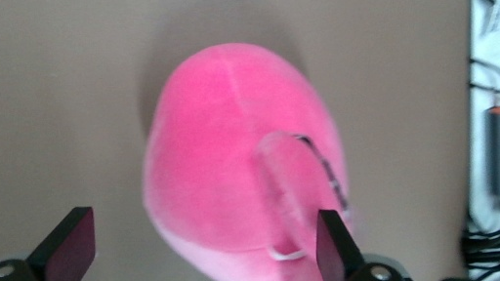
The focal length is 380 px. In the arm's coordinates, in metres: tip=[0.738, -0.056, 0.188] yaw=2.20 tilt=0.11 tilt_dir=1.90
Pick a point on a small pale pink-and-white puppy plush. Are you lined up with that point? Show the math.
Small pale pink-and-white puppy plush: at (237, 182)
Where the gripper would land: (203, 194)
Gap right in the image ~ 0.019 m
Gap up in the image ~ 0.009 m
Image right, in the arm's axes = (cos(yaw), sin(yaw)) = (cos(2.20), sin(2.20)) = (-0.589, 0.808)
Image up, in the arm's axes = (-sin(yaw), cos(yaw)) = (-0.808, -0.589)
Move = gap right * image right + gap up * image up = 0.019 * (-0.589, 0.808) + 0.009 * (-0.808, -0.589) = (-0.018, 0.010) m
Target = tip + move = (0.738, -0.056) + (-0.018, 0.010) = (0.720, -0.046) m
Distance to move = sqrt((-0.018)**2 + 0.010**2) = 0.021 m
Lined up (within 0.02 m)? 0.021 >= 0.02, so no
